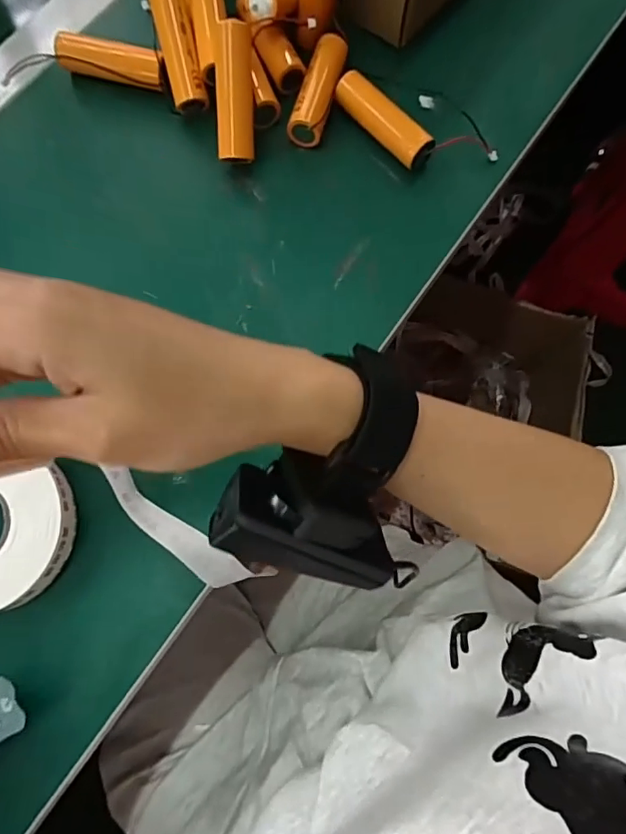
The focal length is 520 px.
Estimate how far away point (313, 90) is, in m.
0.324
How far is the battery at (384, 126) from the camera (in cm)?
32.9
